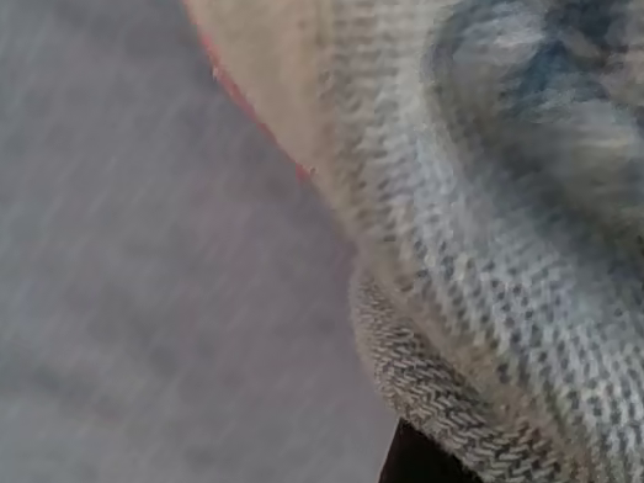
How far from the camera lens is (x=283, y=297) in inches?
6.19

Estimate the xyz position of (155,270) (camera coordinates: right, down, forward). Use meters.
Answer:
(-0.028, 0.005, 0.153)

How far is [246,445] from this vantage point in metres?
0.171

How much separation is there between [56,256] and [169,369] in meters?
0.029

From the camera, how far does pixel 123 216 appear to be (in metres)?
0.149

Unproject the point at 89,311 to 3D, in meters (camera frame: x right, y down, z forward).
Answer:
(-0.040, 0.012, 0.155)

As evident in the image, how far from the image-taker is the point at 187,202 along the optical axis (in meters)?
0.149

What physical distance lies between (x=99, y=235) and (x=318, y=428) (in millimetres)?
58

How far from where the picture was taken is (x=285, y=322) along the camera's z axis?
6.27 inches

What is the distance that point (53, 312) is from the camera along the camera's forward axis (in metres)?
0.155

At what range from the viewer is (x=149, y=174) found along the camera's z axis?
0.149 metres

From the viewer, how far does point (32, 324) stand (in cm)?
15.6

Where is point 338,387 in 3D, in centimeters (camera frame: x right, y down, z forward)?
(0.4, 2.9, 16.7)

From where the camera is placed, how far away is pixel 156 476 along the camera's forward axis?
0.173 meters
